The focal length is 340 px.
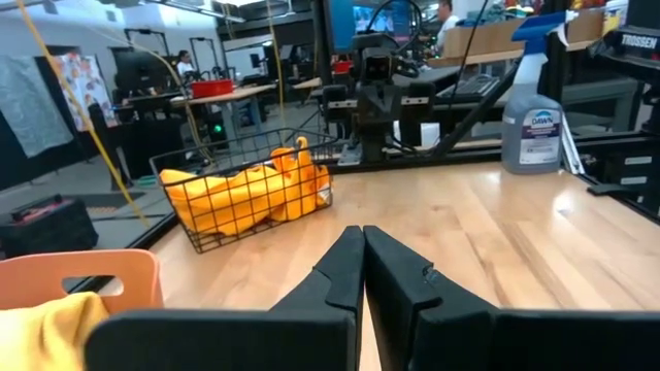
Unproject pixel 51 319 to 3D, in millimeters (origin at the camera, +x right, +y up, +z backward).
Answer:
(-217, -101, -255)

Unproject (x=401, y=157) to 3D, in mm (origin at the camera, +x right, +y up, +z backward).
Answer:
(163, 75, -790)

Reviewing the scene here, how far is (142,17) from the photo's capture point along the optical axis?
15.463 feet

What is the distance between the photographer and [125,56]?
3980mm

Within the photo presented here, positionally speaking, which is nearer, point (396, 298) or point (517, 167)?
point (396, 298)

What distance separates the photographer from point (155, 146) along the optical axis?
4146 mm

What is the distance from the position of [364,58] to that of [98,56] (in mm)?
5354

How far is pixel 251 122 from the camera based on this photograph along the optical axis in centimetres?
563.3

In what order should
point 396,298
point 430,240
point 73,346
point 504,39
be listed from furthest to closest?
point 504,39
point 430,240
point 73,346
point 396,298

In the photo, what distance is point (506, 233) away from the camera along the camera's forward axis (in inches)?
18.11

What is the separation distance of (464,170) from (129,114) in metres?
4.452

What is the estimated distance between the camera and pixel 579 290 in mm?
341

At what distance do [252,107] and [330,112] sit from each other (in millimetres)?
5271

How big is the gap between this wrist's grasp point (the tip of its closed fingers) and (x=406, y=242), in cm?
37.9

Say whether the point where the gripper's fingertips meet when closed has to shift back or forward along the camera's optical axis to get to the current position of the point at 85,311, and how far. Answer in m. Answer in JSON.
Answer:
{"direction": "forward", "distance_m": 0.172}

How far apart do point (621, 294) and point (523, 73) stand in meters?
0.437

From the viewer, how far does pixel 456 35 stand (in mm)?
2188

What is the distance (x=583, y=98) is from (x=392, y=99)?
9.615 feet

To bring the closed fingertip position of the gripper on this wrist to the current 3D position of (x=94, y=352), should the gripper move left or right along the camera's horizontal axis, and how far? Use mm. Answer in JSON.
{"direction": "left", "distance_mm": 37}

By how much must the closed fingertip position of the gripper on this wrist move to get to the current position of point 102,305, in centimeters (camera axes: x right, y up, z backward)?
(-21.1, -8.3, -18.0)

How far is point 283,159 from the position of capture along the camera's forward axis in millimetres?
569

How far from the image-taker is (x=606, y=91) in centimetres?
259.7

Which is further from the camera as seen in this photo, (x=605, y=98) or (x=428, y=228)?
(x=605, y=98)

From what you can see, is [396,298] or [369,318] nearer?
[396,298]

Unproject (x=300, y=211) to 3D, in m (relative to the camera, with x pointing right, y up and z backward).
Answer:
(-0.056, -0.040, -0.584)

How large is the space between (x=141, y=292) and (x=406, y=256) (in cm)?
27.8

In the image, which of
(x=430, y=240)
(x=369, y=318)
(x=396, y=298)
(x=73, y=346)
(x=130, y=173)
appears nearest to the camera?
(x=396, y=298)
